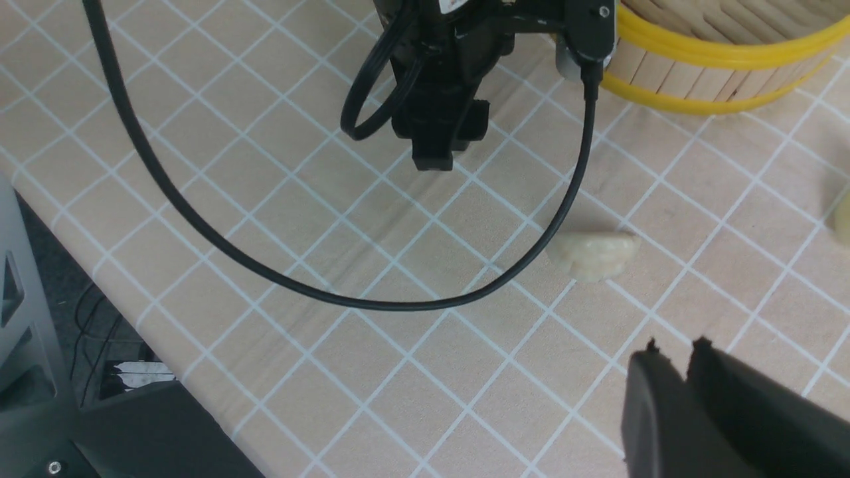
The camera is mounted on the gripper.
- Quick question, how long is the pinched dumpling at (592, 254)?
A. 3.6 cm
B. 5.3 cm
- B
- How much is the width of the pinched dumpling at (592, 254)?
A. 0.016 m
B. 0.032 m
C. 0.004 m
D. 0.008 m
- B
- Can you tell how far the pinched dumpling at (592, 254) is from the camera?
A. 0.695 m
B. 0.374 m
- B
